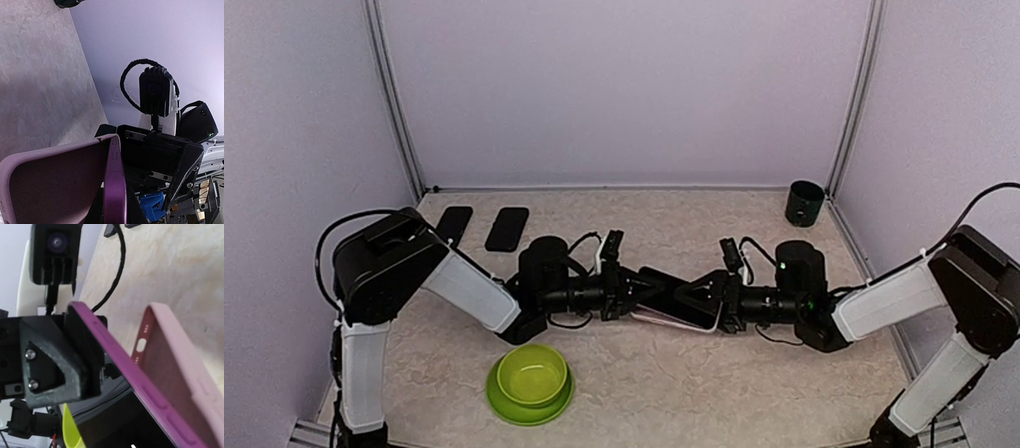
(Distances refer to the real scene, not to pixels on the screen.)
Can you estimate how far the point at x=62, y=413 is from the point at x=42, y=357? Looks like 47.8 cm.
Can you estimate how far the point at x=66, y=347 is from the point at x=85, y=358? Looks like 1.7 cm.
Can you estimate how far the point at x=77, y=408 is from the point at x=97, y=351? Looks like 4.3 cm.
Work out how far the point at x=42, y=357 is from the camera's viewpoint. 15.6 cm.
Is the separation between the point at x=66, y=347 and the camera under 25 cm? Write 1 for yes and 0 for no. 1
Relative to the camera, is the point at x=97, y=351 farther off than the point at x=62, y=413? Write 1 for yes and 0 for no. 0
